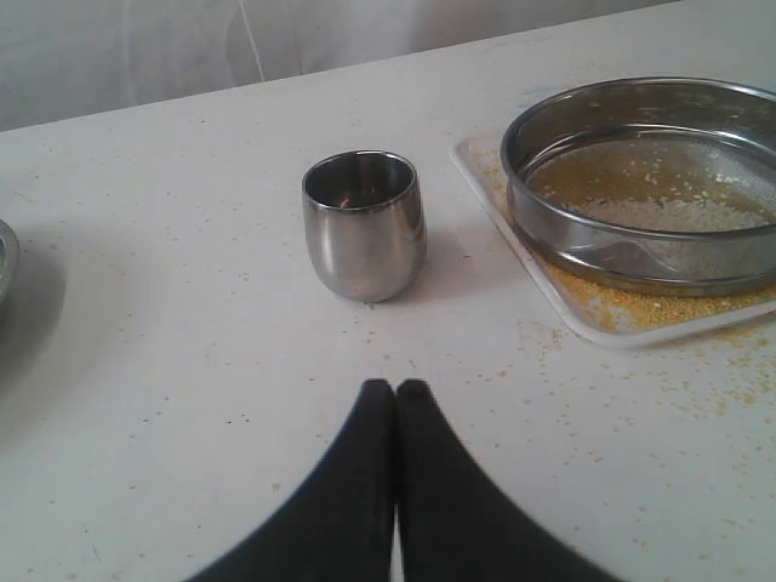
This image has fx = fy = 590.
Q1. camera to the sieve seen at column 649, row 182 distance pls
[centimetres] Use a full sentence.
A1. The sieve seen at column 649, row 182 is at a depth of 44.1 cm.

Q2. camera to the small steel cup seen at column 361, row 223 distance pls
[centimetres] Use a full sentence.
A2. The small steel cup seen at column 361, row 223 is at a depth of 32.1 cm.

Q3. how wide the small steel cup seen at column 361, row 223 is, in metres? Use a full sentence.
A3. The small steel cup seen at column 361, row 223 has a width of 0.069 m.

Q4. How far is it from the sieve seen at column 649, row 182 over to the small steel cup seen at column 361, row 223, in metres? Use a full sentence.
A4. From the sieve seen at column 649, row 182 to the small steel cup seen at column 361, row 223 it is 0.241 m.

